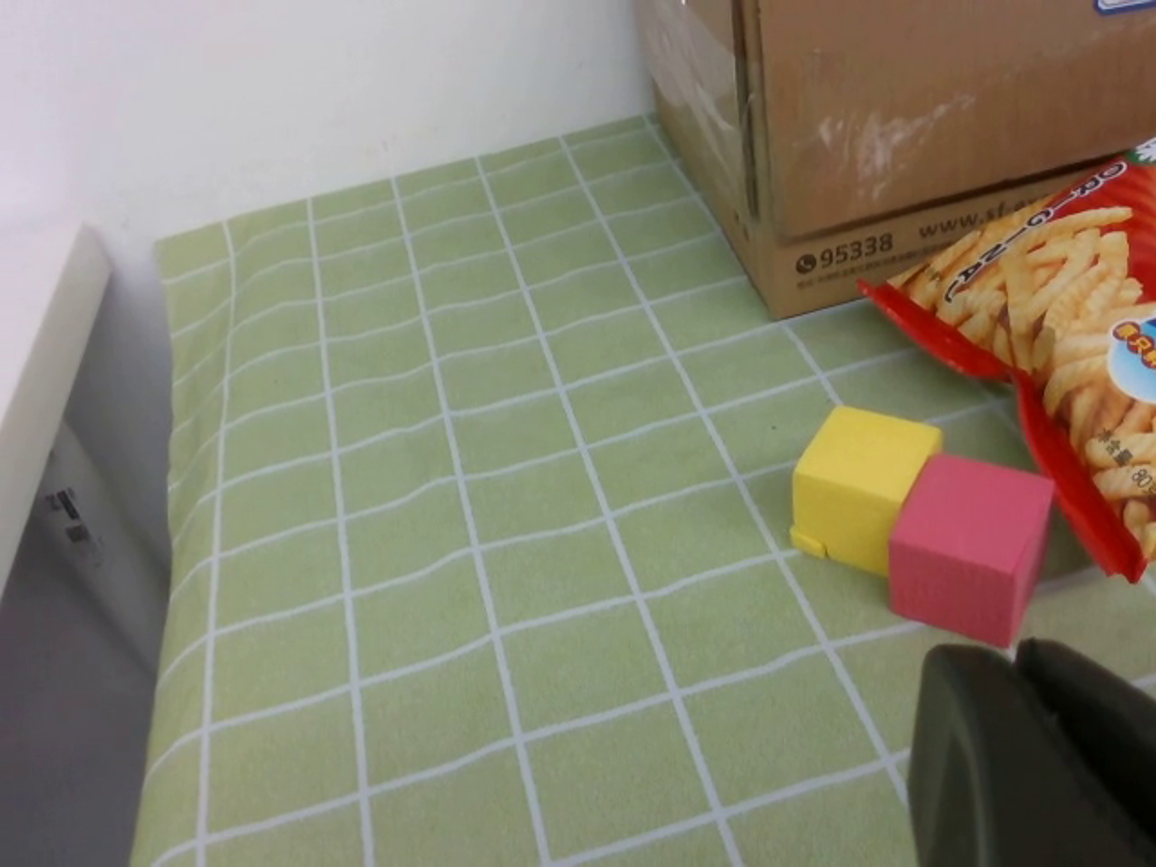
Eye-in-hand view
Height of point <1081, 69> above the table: 0.081 m
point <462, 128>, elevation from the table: 0.017 m
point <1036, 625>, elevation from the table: 0.000 m
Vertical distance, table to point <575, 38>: 0.050 m
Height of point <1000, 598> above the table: 0.022 m
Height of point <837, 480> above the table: 0.035 m
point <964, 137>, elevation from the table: 0.066 m
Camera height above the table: 0.272 m
